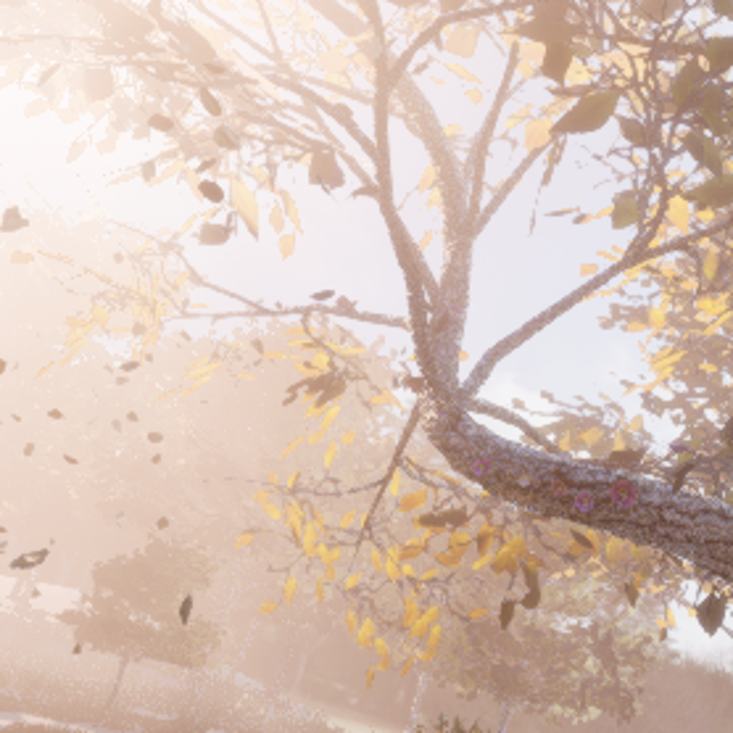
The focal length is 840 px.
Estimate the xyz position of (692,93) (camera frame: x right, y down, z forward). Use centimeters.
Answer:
(471, -383, 1198)

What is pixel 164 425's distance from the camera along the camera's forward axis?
3206 inches

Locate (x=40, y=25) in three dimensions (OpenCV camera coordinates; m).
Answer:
(-7.30, -7.73, 22.09)

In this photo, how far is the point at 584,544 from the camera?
20948 mm

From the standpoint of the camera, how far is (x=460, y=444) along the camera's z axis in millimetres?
14019

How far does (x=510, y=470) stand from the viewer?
13.1 metres

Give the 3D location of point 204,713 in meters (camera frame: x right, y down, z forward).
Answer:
(-10.28, 22.98, 55.09)

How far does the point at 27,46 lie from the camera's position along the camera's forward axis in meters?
25.4

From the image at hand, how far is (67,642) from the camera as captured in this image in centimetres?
8037

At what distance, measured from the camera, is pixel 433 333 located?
17172mm

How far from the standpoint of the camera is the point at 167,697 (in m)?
54.2

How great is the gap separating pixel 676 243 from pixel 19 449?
65.4 m

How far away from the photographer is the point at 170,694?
5648 cm

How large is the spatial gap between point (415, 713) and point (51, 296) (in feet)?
157
